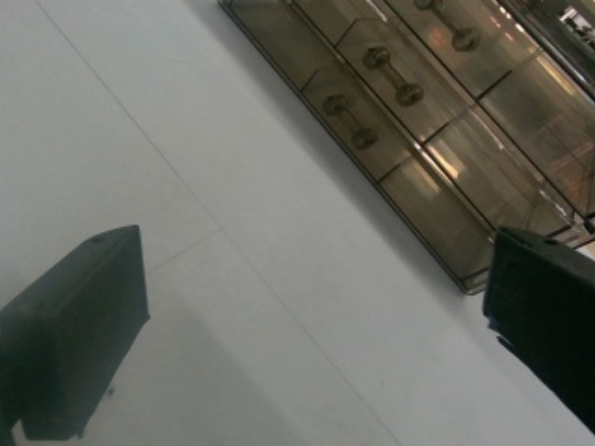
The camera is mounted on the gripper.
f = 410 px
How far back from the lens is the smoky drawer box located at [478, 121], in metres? roughly 0.195 metres
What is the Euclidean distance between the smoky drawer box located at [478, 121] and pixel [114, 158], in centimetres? roughly 16.4 centimetres
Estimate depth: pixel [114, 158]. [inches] roughly 6.0 inches
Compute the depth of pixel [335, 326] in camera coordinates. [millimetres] roughly 172 millimetres
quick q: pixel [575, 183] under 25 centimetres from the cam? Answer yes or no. yes
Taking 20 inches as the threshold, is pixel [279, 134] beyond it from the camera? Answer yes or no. no
